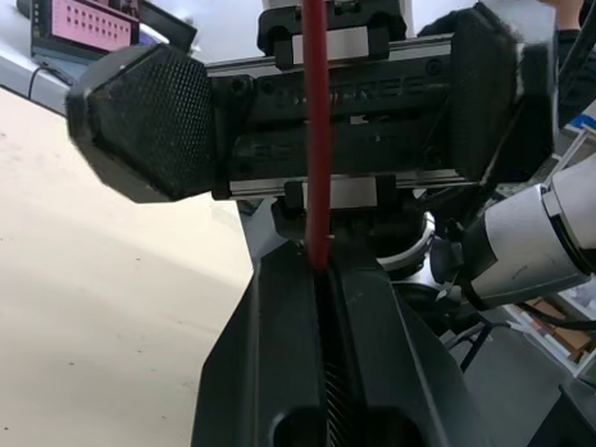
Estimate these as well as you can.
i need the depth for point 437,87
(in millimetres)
roughly 119mm

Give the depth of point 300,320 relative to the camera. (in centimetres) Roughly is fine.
roughly 7cm

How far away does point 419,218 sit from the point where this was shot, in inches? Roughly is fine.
roughly 5in

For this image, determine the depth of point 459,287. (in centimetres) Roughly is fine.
roughly 34cm

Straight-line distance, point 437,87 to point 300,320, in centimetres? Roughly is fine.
roughly 8cm

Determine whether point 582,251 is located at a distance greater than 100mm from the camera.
yes

